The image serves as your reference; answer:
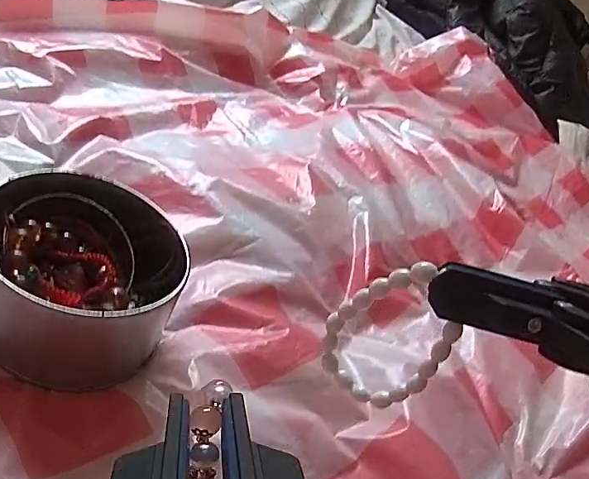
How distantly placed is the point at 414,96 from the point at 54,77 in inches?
22.23

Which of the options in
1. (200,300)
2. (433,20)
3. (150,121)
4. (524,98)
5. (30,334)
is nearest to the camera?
(30,334)

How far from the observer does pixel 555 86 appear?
34.19 inches

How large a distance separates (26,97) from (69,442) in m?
0.28

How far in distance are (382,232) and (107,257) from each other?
21.5 cm

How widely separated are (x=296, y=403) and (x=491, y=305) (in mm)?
110

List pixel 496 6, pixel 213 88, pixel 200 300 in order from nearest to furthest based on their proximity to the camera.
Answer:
pixel 200 300 → pixel 213 88 → pixel 496 6

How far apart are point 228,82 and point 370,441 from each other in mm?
413

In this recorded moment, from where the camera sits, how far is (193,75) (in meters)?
0.49

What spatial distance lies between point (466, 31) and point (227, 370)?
2.820ft

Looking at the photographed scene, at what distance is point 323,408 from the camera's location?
24.1 cm

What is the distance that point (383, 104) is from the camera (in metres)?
0.70

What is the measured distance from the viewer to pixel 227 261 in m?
0.29

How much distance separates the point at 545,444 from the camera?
0.29m

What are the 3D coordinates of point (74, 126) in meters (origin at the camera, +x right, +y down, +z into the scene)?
(-0.154, -0.084, 0.335)

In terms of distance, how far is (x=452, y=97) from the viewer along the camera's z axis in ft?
2.70

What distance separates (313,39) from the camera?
719mm

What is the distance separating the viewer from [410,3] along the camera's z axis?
1.08m

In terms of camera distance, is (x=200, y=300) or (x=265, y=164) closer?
(x=200, y=300)

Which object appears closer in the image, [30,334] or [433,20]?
[30,334]

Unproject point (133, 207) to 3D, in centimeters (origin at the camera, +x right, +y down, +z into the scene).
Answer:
(-7.9, -1.7, 24.5)

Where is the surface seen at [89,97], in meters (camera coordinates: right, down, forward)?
(-0.159, -0.117, 0.374)

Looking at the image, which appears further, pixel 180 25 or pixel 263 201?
pixel 180 25
